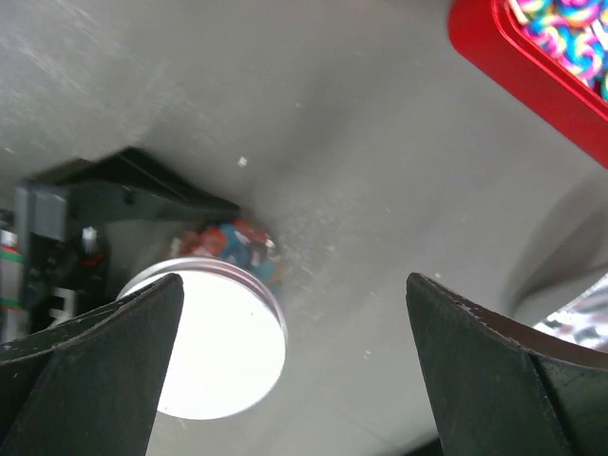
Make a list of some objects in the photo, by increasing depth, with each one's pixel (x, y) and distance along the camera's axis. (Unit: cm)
silver metal container: [230, 348]; 17.6 cm
red container: [486, 32]; 19.6 cm
colorful swirl candy: [551, 32]; 21.8 cm
colorful swirl candy: [583, 56]; 22.3 cm

